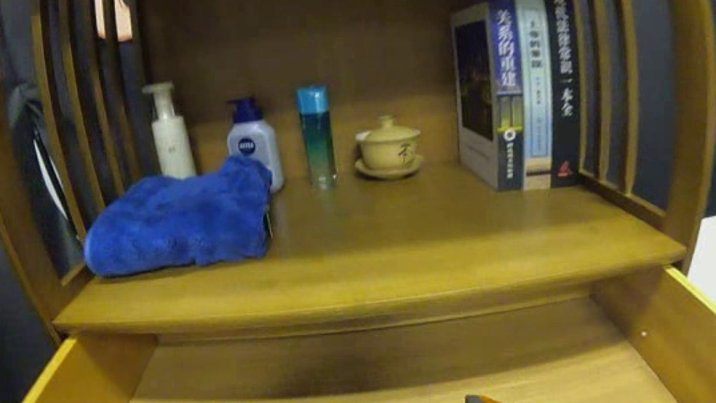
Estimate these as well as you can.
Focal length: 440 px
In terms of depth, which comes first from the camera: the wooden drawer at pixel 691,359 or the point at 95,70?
the wooden drawer at pixel 691,359
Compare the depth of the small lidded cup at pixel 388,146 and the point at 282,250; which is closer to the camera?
the point at 282,250
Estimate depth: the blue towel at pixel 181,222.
around 0.351 metres
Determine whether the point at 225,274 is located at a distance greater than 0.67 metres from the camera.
nope
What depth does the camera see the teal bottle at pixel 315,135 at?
around 0.549 metres
